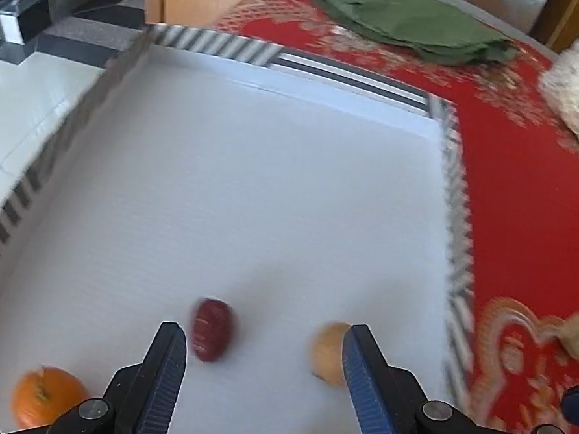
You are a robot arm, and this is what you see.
the depth move for the green cloth @ (404, 18) to reach the dark red date @ (213, 329), relative to the camera, is closer
the white tray @ (242, 167) is the destination; in depth from the camera, the green cloth @ (404, 18) goes closer
the green cloth @ (404, 18) is the destination; in depth from the camera, the round brown fruit @ (328, 353) goes farther
Horizontally in the image, the white tray @ (242, 167) is, relative to the green cloth @ (404, 18), to the left.
In image terms, the vertical direction the round brown fruit @ (328, 353) must move to reach the green cloth @ (404, 18) is up.
Moving the green cloth @ (404, 18) over to the dark red date @ (213, 329) requires a horizontal shift in the frame to the left.
